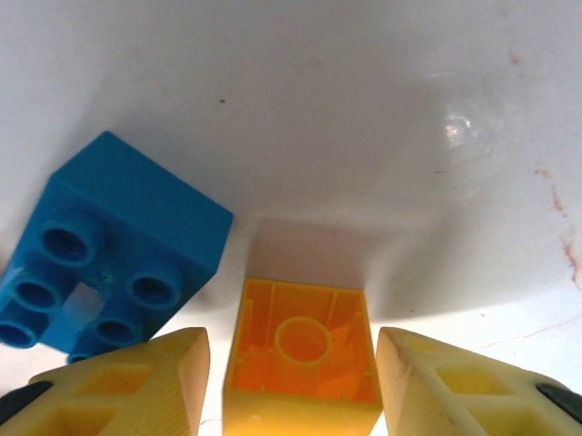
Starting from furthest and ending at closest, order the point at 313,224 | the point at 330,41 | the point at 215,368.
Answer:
the point at 215,368, the point at 313,224, the point at 330,41

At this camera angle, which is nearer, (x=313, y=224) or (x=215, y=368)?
(x=313, y=224)

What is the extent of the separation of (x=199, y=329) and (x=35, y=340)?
34 millimetres

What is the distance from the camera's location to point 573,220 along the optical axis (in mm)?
78

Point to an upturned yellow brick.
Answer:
(305, 351)

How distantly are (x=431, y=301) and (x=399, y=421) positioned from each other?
1.23 inches

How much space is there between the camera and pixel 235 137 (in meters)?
0.070

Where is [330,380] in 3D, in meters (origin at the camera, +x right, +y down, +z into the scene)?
(0.009, 0.034, 0.074)

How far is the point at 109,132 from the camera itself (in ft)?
0.233

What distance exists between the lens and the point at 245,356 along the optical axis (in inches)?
3.03

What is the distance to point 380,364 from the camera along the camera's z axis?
3.59 inches

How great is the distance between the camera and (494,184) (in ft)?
0.241

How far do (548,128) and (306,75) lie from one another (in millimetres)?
46

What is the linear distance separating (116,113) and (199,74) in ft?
0.062

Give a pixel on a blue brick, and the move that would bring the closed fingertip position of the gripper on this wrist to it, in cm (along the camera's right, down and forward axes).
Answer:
[118,245], offset (-3.2, -2.9, -3.1)

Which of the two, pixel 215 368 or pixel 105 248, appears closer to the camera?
pixel 105 248

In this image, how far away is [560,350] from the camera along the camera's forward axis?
104 millimetres

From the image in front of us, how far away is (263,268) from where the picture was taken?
90 millimetres

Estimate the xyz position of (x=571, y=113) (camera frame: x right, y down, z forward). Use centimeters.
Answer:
(5.1, -1.9, 6.4)
